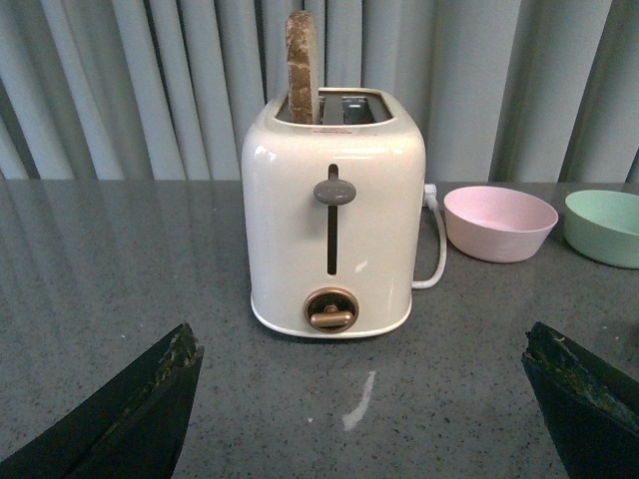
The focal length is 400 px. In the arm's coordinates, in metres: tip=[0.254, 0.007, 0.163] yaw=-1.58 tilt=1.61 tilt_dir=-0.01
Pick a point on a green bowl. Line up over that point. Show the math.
Green bowl: pixel (589, 232)
Going straight down, the gripper lands: below the image
Error right in the image ≈ 0.274 m
Error up in the image ≈ 0.290 m
Image right, in the arm's axes = (cos(yaw), sin(yaw)) = (cos(-1.58), sin(-1.58)) = (-0.009, -1.000)
Image up, in the arm's axes = (-sin(yaw), cos(yaw)) = (1.000, -0.009)
Move = error right × image right + error up × image up = 0.274 × (-0.009, -1.000) + 0.290 × (1.000, -0.009) = (0.288, -0.277) m
New position = tip + move = (0.254, 0.007) + (0.288, -0.277) = (0.542, -0.270) m
Distance to move = √(0.288² + (-0.277)²) = 0.400 m
Lined up before moving (within 0.02 m)? 0.400 ≥ 0.02, so no
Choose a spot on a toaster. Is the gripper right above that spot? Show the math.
Toaster: pixel (333, 187)
Going straight down, the gripper lands: below the image
Error right in the image ≈ 0.000 m
Error up in the image ≈ 0.129 m
Image right, in the arm's axes = (cos(yaw), sin(yaw)) = (cos(-1.58), sin(-1.58)) = (-0.009, -1.000)
Image up, in the arm's axes = (-sin(yaw), cos(yaw)) = (1.000, -0.009)
Move = error right × image right + error up × image up = 0.000 × (-0.009, -1.000) + 0.129 × (1.000, -0.009) = (0.129, -0.001) m
New position = tip + move = (0.254, 0.007) + (0.129, -0.001) = (0.383, 0.006) m
Distance to move = √(0.129² + (-0.001)²) = 0.129 m
Lined up (within 0.02 m)? 0.129 ≥ 0.02, so no
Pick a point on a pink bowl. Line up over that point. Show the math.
Pink bowl: pixel (506, 214)
Going straight down, the gripper lands: below the image
Error right in the image ≈ 0.220 m
Error up in the image ≈ 0.362 m
Image right, in the arm's axes = (cos(yaw), sin(yaw)) = (cos(-1.58), sin(-1.58)) = (-0.009, -1.000)
Image up, in the arm's axes = (-sin(yaw), cos(yaw)) = (1.000, -0.009)
Move = error right × image right + error up × image up = 0.220 × (-0.009, -1.000) + 0.362 × (1.000, -0.009) = (0.360, -0.223) m
New position = tip + move = (0.254, 0.007) + (0.360, -0.223) = (0.614, -0.216) m
Distance to move = √(0.360² + (-0.223)²) = 0.423 m
Lined up before moving (within 0.02 m)? 0.423 ≥ 0.02, so no
